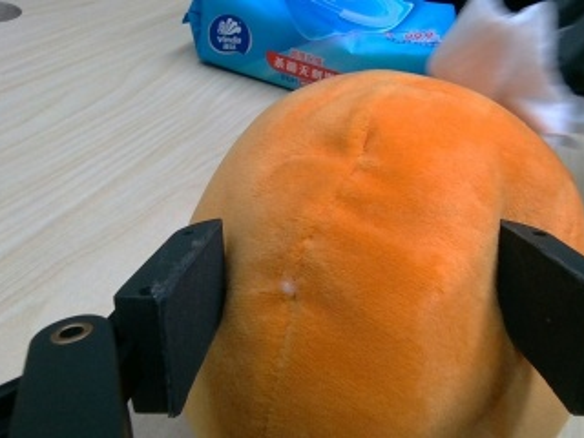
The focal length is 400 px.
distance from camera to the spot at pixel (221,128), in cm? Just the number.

26.8

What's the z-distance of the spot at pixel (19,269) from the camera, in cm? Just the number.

17.7

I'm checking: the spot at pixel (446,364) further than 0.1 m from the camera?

No.

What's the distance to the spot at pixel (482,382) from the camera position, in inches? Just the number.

3.0

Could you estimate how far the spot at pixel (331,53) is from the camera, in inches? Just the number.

10.9

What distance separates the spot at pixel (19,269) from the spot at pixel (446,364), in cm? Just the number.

17.9

